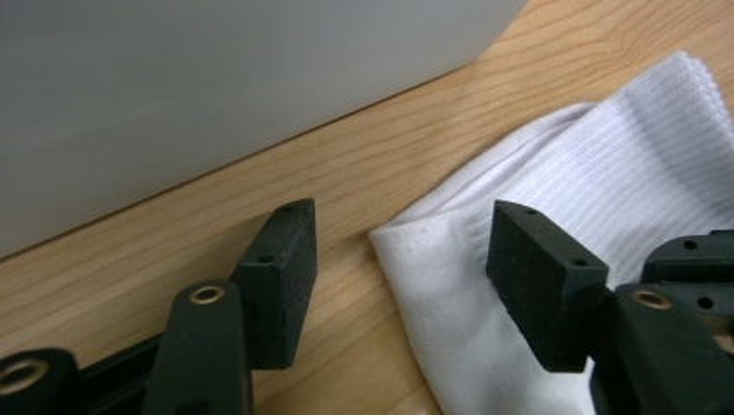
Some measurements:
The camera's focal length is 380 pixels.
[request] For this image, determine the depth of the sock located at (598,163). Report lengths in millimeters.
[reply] 184 mm
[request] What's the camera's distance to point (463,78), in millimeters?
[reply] 183 mm
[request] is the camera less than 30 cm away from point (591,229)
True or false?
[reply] true
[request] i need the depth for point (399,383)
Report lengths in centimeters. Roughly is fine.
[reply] 14 cm
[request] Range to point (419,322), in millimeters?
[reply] 141 mm
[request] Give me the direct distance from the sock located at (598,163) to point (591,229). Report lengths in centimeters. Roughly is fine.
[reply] 3 cm
